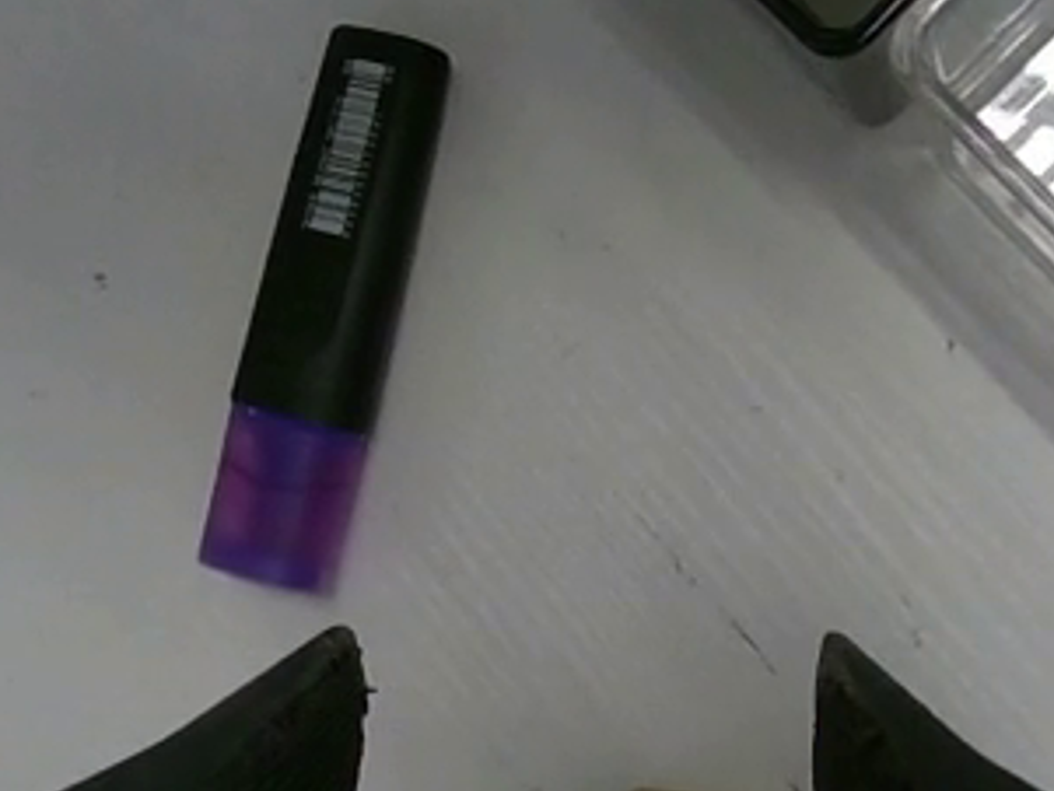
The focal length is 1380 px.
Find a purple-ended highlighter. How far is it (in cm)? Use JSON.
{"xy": [327, 316], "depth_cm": 25.2}
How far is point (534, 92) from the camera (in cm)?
25.5
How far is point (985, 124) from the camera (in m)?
0.236
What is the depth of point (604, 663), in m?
0.258
